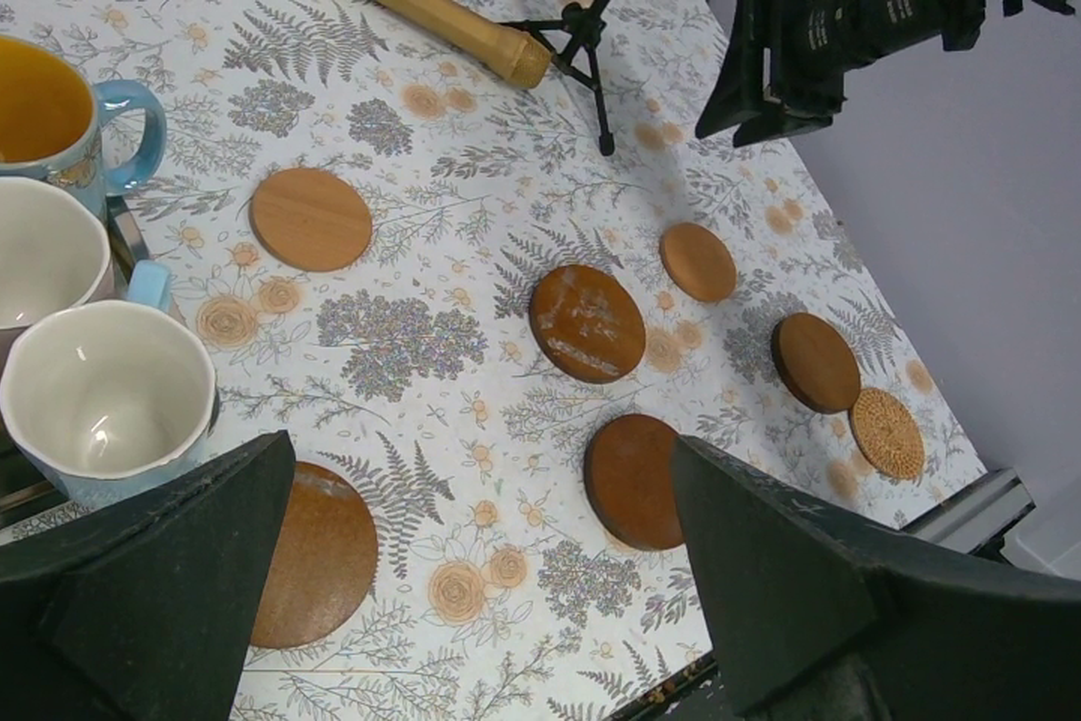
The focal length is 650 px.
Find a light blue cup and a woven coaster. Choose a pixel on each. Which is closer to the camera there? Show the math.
Light blue cup: pixel (107, 386), depth ≈ 31.6 cm
Woven coaster: pixel (885, 428), depth ≈ 66.6 cm
Compare the depths: 31.6 < 66.6
Answer: light blue cup
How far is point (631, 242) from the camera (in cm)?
62.7
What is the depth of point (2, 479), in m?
0.348
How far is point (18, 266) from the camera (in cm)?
33.4
